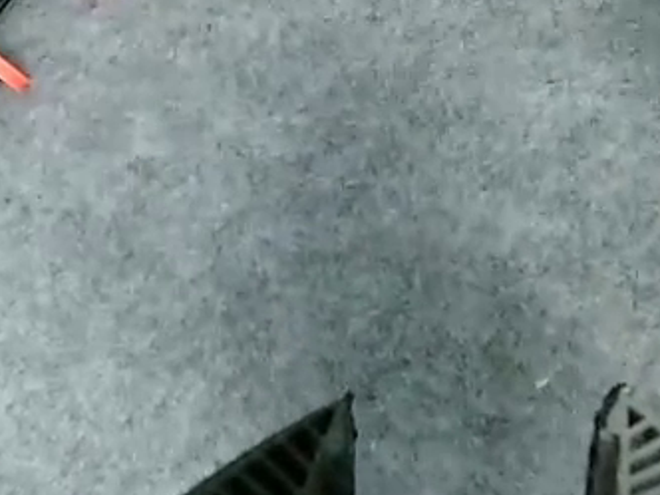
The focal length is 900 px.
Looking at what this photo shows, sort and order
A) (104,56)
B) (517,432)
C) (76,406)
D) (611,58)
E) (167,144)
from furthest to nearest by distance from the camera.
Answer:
(104,56)
(167,144)
(76,406)
(611,58)
(517,432)

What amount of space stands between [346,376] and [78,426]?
79 millimetres

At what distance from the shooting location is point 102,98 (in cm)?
29.3

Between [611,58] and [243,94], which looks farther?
[243,94]

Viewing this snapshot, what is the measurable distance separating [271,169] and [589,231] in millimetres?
91

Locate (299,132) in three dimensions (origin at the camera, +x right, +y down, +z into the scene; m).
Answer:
(-0.008, -0.032, 0.251)

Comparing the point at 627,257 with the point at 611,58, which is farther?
the point at 611,58

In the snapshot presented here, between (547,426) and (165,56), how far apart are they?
171 millimetres

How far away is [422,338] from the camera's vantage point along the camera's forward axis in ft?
0.684

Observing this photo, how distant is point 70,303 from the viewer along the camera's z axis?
0.263m

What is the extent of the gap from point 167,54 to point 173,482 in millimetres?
135

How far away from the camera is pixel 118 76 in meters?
0.294

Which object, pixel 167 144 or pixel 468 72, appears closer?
pixel 468 72

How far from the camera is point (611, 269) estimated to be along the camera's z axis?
19.5 centimetres

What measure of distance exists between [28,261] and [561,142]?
0.162m

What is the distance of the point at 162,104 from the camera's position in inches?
11.02

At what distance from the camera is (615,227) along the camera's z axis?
0.198 meters

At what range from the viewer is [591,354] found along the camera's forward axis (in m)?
0.189

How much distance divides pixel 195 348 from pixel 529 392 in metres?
0.090

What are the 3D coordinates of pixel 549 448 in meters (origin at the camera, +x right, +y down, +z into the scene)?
(0.046, 0.042, 0.185)

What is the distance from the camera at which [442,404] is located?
200mm

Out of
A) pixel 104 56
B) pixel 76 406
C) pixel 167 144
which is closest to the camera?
pixel 76 406

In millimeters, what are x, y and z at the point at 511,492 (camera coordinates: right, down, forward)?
(38, 51, 185)
